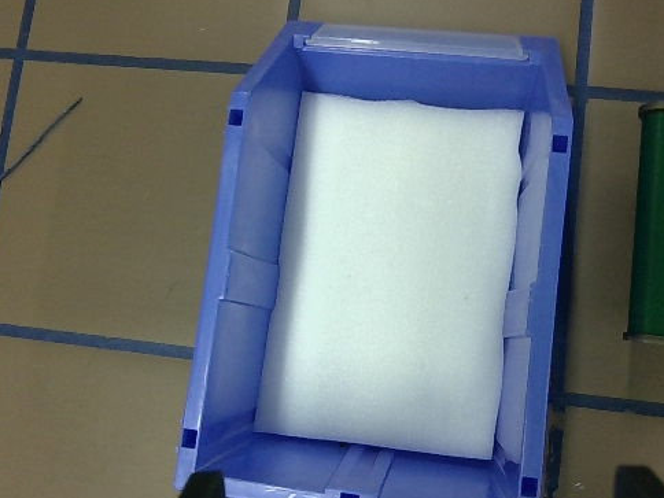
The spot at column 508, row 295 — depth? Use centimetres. About 44.3cm from the camera.
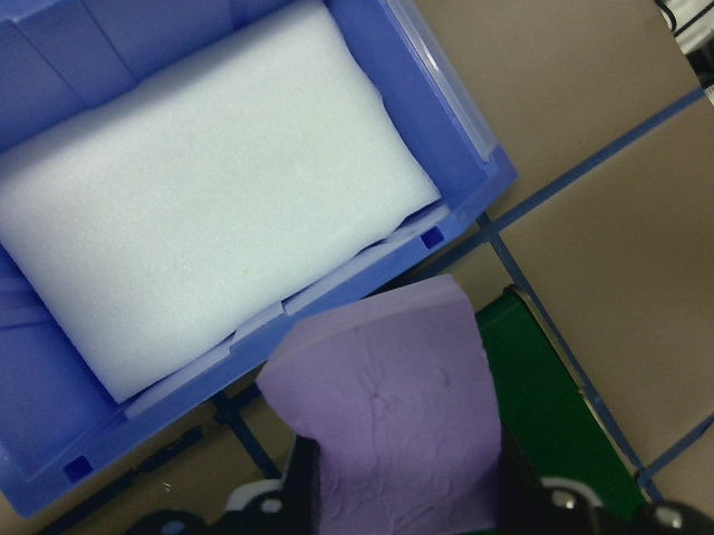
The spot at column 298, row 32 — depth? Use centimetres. About 35.5cm from the camera.
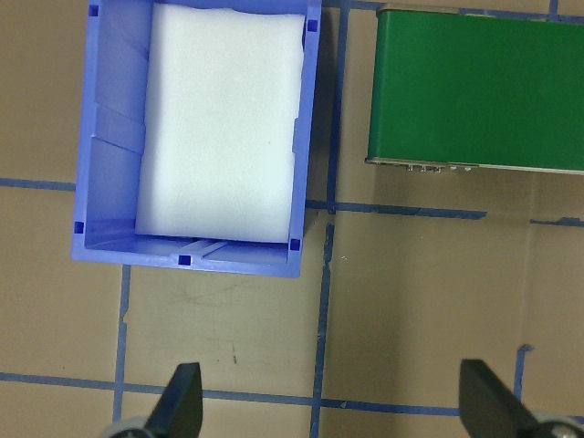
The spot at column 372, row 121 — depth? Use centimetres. About 43.6cm from the camera.
